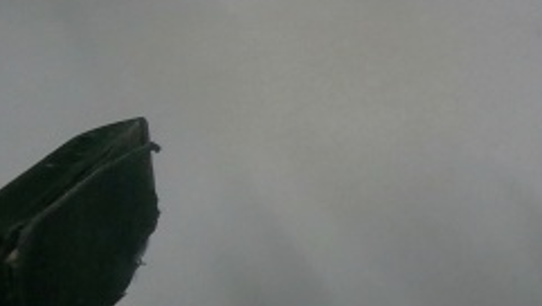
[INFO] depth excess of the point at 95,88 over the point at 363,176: 58 millimetres
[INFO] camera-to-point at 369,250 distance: 163 millimetres
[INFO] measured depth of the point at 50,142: 220 millimetres
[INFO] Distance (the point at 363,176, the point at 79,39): 174 millimetres
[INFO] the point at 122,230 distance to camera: 84 millimetres
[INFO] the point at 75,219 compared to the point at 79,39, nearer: the point at 75,219
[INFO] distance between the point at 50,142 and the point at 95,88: 34 millimetres
